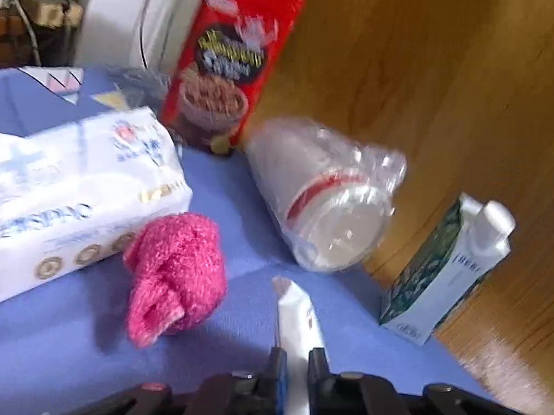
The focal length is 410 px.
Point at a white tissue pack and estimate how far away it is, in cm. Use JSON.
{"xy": [66, 200], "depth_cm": 19.0}
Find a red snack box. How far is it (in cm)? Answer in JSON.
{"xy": [231, 58], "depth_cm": 33.7}
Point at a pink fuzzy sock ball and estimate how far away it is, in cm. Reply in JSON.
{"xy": [176, 277], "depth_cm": 19.3}
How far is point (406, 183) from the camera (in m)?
0.396
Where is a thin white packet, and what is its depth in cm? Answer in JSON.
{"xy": [299, 342], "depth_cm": 13.0}
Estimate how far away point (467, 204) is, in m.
0.280
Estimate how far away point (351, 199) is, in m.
0.296
